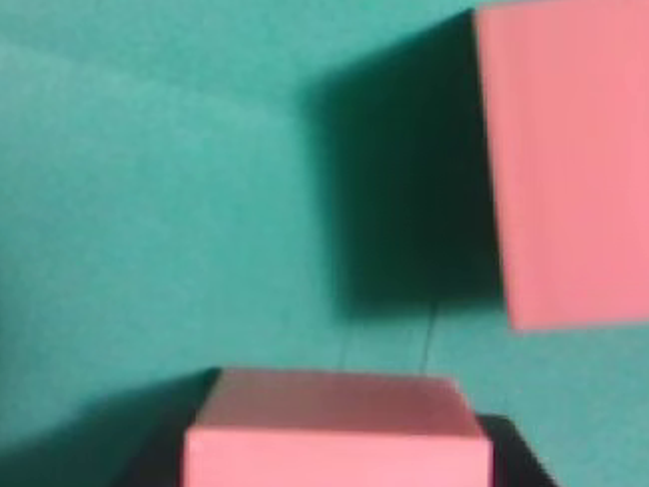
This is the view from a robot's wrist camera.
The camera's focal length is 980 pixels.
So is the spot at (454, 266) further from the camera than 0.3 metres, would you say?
no
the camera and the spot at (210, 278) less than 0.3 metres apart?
yes
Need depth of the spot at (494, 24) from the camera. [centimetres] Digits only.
8.7
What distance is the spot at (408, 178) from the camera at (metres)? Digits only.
0.123
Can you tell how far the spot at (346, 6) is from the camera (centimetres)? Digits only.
11.9
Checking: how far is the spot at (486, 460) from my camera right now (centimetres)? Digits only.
10.1
